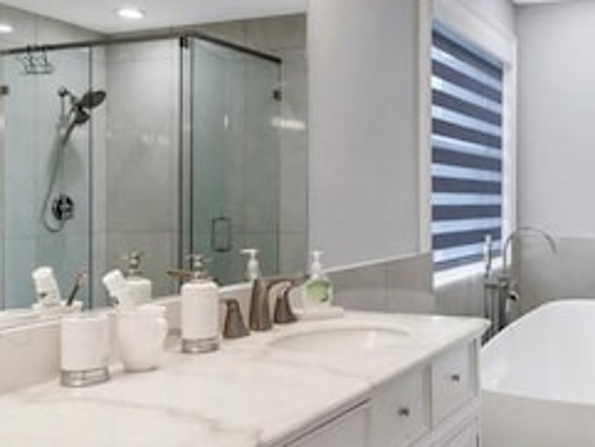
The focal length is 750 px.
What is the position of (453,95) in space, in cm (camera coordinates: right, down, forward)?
(74, -61, 347)

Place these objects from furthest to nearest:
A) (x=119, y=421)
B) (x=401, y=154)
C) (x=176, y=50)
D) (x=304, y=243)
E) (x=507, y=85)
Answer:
1. (x=507, y=85)
2. (x=401, y=154)
3. (x=304, y=243)
4. (x=176, y=50)
5. (x=119, y=421)

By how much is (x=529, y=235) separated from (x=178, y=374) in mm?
3148

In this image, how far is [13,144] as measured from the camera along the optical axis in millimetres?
1477

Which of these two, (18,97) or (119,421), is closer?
(119,421)

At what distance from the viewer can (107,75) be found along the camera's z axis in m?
1.66

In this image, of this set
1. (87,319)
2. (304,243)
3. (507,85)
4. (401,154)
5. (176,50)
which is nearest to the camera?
(87,319)

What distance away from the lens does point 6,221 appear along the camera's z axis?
4.82 feet

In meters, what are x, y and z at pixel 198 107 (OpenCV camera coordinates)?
(-0.22, -0.27, 1.88)

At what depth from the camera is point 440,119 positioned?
11.0 feet

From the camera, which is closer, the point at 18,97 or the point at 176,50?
the point at 18,97

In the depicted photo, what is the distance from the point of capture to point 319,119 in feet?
7.38

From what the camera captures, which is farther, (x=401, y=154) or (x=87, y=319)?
(x=401, y=154)

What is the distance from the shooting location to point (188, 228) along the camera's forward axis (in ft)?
6.10

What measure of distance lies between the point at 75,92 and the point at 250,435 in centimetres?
85

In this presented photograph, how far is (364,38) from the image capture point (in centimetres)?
247

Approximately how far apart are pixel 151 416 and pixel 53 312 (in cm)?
43

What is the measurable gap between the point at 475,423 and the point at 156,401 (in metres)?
0.94

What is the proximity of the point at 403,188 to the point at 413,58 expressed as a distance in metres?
0.50

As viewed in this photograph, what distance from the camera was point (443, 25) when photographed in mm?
3274

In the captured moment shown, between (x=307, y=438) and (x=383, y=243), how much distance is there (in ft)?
4.80

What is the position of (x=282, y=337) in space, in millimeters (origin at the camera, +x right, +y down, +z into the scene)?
(-25, 281, 1881)

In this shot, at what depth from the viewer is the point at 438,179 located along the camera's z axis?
336 cm
